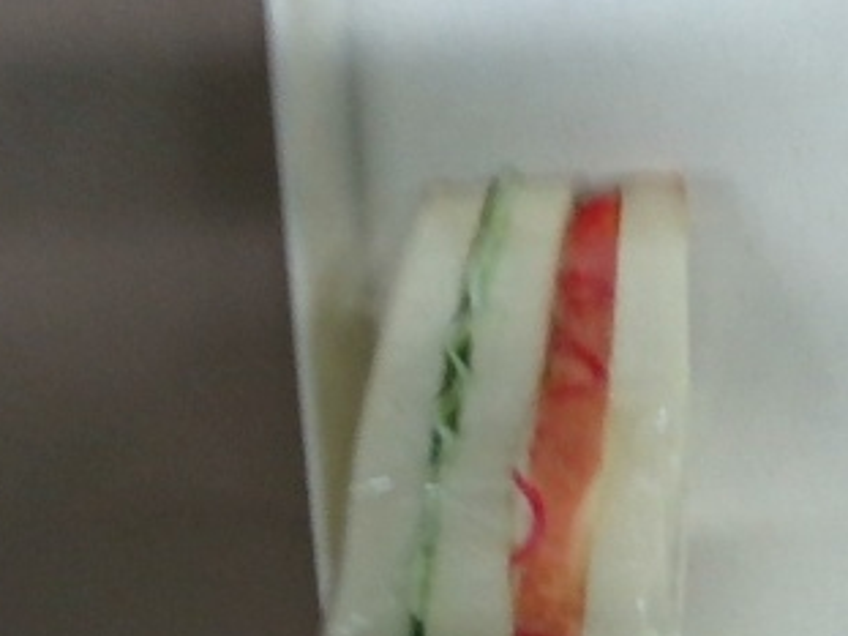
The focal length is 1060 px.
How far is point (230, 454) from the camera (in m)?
0.218
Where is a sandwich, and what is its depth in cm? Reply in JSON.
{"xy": [503, 569], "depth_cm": 13.3}
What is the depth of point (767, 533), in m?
0.215
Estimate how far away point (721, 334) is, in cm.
20.3
